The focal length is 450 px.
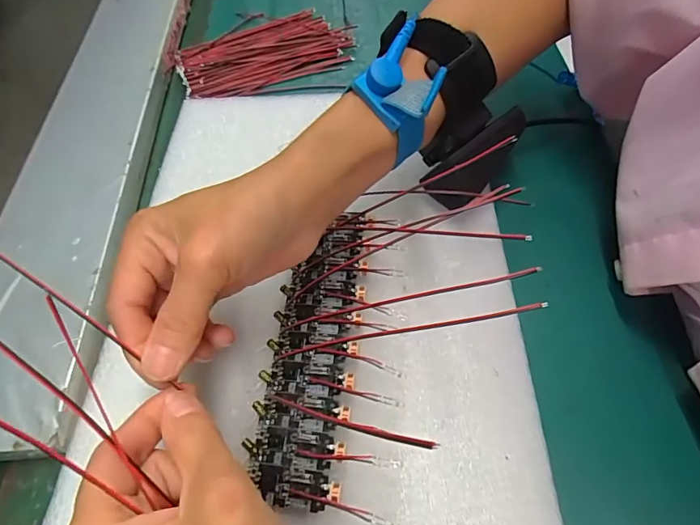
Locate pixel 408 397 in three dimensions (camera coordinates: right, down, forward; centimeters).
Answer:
(2.7, 6.4, 22.0)

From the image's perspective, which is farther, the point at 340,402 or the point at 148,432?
the point at 340,402

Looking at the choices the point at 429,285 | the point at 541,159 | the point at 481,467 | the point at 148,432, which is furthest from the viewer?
the point at 541,159

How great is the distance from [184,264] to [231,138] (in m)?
0.17

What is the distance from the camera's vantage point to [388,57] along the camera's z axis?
0.21 m

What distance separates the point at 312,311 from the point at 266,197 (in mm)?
81

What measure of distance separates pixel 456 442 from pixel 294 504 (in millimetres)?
75

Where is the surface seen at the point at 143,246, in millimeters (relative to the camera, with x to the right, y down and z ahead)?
(-86, -7, 185)

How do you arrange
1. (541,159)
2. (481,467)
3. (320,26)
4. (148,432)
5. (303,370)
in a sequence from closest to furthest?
(148,432)
(481,467)
(303,370)
(541,159)
(320,26)

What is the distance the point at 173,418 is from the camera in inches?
6.51

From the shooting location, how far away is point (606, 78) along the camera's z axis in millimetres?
259

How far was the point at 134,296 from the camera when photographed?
18.3 centimetres

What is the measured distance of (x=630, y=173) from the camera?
9.16 inches

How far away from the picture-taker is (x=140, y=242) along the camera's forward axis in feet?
0.61

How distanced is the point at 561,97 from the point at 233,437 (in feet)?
1.03

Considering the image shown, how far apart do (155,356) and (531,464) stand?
162mm

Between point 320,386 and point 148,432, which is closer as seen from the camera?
point 148,432

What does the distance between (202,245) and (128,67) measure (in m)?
0.29

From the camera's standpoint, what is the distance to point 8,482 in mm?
220

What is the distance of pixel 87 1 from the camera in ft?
1.51

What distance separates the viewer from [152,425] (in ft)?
0.56

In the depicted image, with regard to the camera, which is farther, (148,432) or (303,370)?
(303,370)

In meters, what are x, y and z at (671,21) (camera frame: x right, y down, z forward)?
(0.149, -0.112, 0.210)
